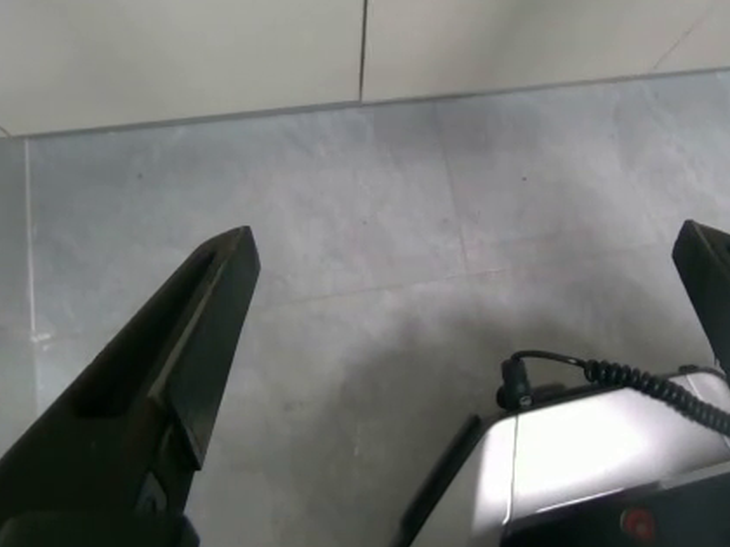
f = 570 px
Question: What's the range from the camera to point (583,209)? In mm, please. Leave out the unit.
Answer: 788

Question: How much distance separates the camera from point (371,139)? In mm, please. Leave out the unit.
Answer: 786

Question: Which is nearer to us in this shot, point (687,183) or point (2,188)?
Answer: point (2,188)

